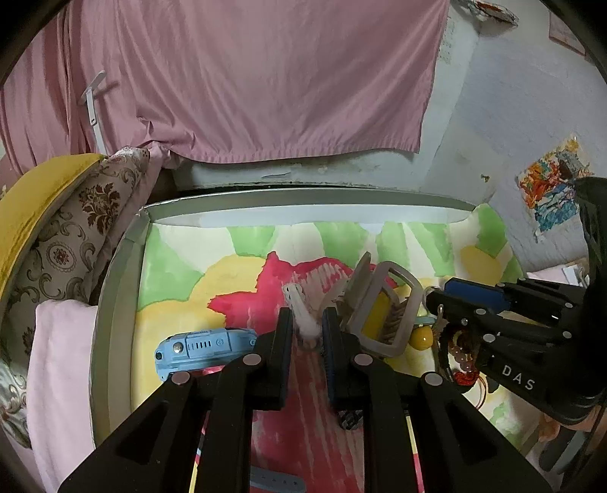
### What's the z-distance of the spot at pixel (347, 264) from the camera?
Close to 17.9cm.

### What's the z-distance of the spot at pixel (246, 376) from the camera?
Close to 6.8cm.

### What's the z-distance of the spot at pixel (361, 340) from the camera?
Close to 11.4cm.

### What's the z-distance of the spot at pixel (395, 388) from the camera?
Close to 6.2cm.

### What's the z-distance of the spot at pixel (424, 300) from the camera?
Close to 15.8cm.

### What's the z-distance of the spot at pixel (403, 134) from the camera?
Close to 96.5cm.

